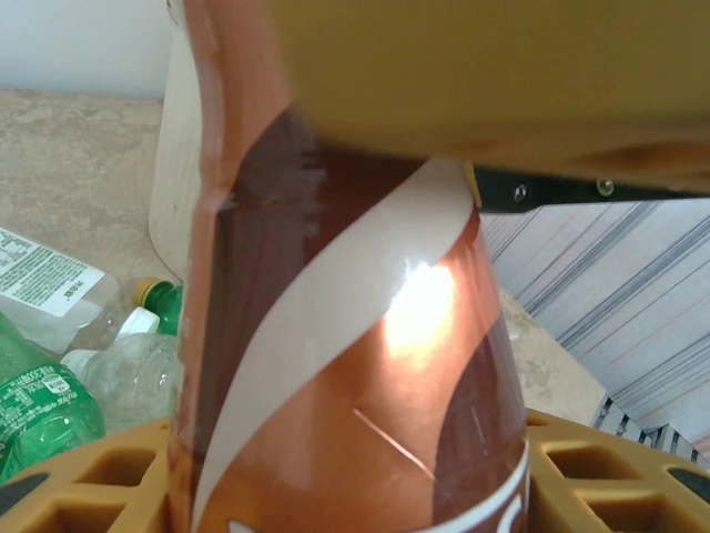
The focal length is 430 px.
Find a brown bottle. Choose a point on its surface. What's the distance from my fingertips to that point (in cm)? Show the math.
Where the fingertips would meet: at (354, 421), depth ≈ 9.4 cm
Brown bottle: at (351, 402), depth ≈ 5.1 cm
Ahead = object depth - fingertip depth = 5.1 - 9.4 = -4.3 cm
Right of the fingertips ≈ -0.1 cm
Down from the fingertips ≈ -1.8 cm
Straight-line distance = √(ahead² + right² + down²) = √((-4.3)² + (-0.1)² + (-1.8)²) = 4.7 cm
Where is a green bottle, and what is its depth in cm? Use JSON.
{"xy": [50, 415], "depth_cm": 23.1}
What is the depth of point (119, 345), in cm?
28.9
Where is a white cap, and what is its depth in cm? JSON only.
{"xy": [141, 321], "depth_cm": 31.8}
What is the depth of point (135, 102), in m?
0.596
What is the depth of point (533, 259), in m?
0.728
